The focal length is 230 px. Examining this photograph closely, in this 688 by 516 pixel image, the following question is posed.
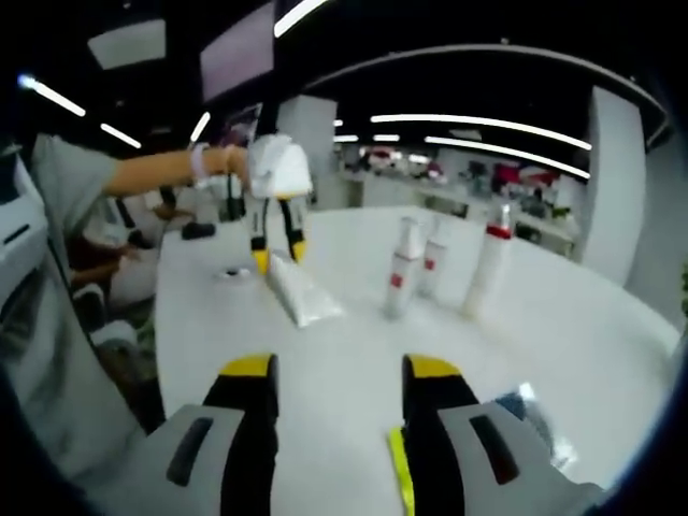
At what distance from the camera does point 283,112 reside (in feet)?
12.160

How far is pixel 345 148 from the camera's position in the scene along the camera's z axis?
4548 millimetres

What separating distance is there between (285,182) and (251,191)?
6.1 cm

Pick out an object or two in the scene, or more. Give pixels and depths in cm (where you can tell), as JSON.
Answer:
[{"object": "tube", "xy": [303, 292]}, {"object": "table", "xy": [355, 355], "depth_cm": 21.4}]

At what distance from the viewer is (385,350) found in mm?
221

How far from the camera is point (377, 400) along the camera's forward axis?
164 mm

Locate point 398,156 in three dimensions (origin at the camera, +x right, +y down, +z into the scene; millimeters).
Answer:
(1213, -2189, 4508)

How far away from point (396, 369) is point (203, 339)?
0.663 feet

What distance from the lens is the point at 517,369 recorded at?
179 mm

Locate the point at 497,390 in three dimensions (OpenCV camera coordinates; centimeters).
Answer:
(15.3, 13.2, 15.9)

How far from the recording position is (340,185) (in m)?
3.570

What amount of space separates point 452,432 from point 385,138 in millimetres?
5267

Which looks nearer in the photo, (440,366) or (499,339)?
(440,366)

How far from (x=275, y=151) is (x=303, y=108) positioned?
13.880 ft

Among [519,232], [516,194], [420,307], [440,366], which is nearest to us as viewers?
[440,366]

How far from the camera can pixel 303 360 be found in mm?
202

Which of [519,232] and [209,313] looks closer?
[209,313]

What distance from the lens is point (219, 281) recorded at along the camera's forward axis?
1.044ft
